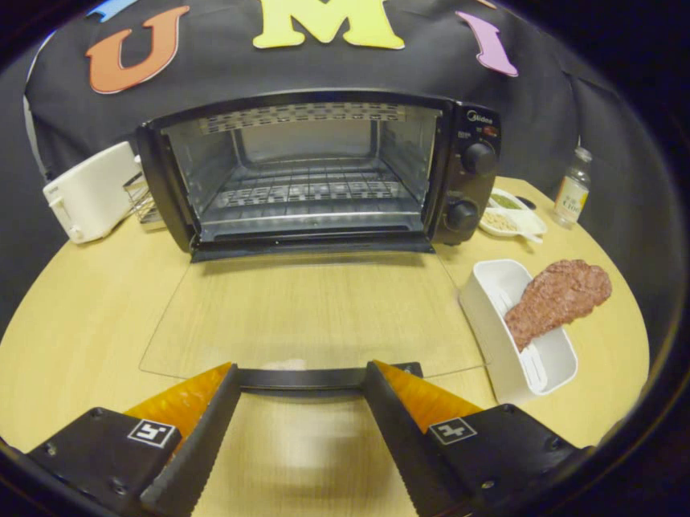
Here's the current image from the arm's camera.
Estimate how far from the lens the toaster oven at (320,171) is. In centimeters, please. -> 40.3 cm
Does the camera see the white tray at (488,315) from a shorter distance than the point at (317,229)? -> Yep
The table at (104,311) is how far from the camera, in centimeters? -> 20.1 cm
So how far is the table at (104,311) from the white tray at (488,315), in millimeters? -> 409 mm
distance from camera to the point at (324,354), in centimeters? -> 19.6 cm
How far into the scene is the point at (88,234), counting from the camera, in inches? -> 11.6 in
